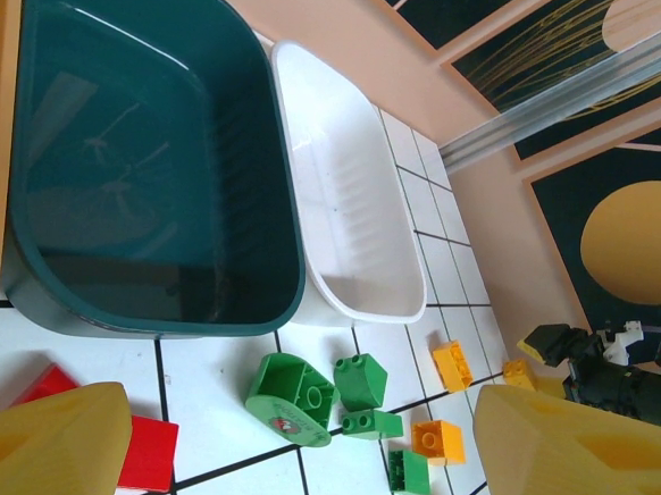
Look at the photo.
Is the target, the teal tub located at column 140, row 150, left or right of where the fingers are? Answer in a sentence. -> To reach the teal tub located at column 140, row 150, the hand has to go left.
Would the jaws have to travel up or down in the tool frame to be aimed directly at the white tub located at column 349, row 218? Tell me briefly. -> Move the gripper down.
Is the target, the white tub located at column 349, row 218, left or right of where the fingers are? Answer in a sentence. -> To reach the white tub located at column 349, row 218, the hand has to go right.
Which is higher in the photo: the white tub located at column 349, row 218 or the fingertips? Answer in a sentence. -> The white tub located at column 349, row 218 is higher in the photo.
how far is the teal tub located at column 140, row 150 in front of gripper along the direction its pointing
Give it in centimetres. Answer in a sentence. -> Only counting the approach direction, the teal tub located at column 140, row 150 is forward of the fingertip plane by 22.6 cm.
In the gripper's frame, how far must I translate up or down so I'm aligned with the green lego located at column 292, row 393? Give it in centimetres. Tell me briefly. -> Shift 13.0 cm down.
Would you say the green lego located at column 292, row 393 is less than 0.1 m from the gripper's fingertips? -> No.
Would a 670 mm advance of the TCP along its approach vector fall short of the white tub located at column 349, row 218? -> No.
